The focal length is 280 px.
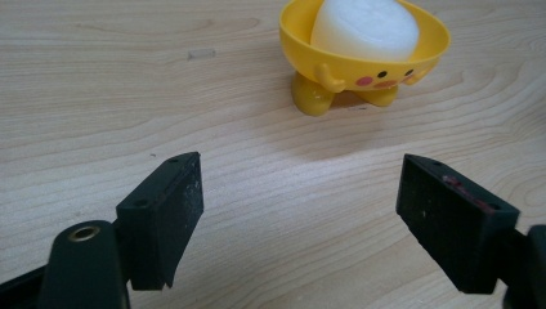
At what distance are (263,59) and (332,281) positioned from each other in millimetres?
167

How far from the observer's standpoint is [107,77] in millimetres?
183

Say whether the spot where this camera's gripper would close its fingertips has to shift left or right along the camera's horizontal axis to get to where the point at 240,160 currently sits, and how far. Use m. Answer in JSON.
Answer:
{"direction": "left", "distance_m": 0.030}

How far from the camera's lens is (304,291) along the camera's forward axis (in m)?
0.140

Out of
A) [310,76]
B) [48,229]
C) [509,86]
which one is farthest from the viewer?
[509,86]

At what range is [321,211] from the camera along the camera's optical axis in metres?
0.165

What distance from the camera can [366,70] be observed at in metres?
0.161

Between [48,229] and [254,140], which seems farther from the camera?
[254,140]

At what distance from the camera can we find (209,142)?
0.173 m

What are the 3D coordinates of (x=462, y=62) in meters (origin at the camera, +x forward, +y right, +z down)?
(0.288, 0.197, -0.096)

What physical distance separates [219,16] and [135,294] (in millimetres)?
219

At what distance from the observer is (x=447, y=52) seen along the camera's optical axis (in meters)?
0.292

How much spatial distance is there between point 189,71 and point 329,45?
9.9cm

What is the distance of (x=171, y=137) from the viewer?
0.170 m

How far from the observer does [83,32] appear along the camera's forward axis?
199mm

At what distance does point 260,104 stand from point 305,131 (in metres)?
0.037

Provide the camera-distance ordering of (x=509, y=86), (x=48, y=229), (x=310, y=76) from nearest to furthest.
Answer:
(x=48, y=229), (x=310, y=76), (x=509, y=86)

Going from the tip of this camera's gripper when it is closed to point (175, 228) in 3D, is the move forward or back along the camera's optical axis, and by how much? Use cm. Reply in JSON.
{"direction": "back", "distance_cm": 3.7}

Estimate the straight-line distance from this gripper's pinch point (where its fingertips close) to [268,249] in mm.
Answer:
55

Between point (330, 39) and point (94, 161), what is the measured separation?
0.500ft

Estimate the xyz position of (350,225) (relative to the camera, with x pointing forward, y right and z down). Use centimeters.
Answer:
(16.4, 4.6, 4.2)

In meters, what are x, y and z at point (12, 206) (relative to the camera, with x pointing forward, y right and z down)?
(0.132, -0.124, 0.025)

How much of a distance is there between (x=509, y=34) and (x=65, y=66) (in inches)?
18.57

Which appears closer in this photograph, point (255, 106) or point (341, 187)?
point (341, 187)

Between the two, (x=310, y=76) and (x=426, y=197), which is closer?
(x=426, y=197)

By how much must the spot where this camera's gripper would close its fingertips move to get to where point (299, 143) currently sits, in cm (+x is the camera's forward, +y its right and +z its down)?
(7.4, 0.8, -1.5)

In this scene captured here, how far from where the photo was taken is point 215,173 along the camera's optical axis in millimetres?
164
